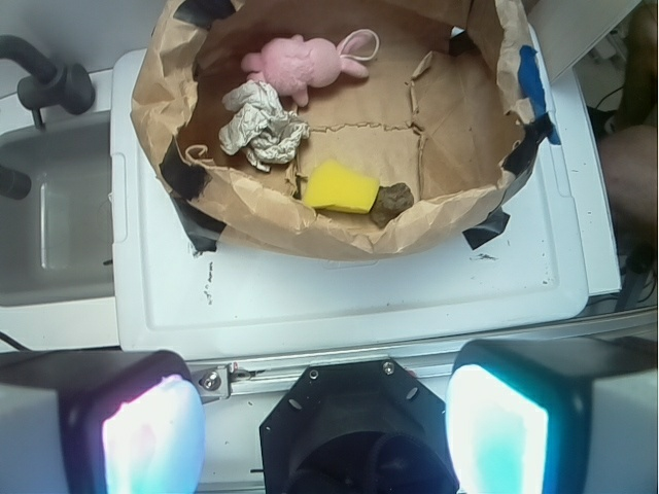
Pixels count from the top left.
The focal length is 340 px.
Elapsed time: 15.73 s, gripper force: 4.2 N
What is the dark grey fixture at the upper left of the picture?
A faucet

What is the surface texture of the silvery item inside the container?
Crumpled and wrinkled

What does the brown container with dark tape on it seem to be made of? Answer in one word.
Paper

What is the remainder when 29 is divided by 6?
The remainder is 5.

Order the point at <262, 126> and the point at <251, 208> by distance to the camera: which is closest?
the point at <251, 208>

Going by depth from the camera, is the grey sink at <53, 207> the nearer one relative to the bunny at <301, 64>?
no

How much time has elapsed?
The elapsed time is 15.73 s.

